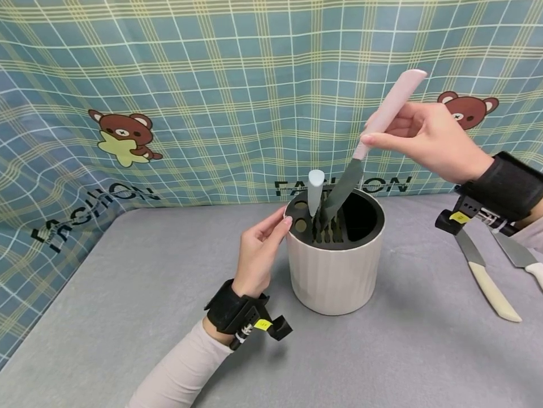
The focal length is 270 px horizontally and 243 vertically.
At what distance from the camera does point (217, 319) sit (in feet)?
1.094

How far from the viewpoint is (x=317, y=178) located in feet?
0.911

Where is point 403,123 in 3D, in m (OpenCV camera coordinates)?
(0.147, -0.098, 0.280)

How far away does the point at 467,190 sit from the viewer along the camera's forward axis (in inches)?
9.20

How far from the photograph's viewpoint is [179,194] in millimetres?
711

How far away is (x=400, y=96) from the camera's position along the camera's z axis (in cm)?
24.2

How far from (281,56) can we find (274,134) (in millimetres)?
164

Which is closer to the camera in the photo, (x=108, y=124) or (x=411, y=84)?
(x=411, y=84)

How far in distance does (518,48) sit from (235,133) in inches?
19.28

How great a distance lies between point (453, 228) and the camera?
10.84 inches

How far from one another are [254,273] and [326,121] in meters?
0.340

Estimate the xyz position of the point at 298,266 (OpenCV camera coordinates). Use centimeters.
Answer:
(4.2, 10.4, 39.7)

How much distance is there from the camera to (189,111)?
0.495 metres

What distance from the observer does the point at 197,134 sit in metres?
0.533

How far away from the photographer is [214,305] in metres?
0.344

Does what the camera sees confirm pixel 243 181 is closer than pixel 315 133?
No

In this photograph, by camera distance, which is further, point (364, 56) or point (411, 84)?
point (364, 56)

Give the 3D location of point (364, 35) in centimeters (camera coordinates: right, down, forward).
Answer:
(14.1, -28.2, 38.8)

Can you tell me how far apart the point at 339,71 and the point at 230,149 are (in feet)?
0.879

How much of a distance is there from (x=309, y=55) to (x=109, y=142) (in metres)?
0.425

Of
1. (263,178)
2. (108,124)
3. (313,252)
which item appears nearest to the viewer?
(313,252)

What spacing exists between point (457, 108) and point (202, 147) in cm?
49.9

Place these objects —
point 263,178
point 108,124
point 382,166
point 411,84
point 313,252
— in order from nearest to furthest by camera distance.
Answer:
point 411,84
point 313,252
point 108,124
point 382,166
point 263,178
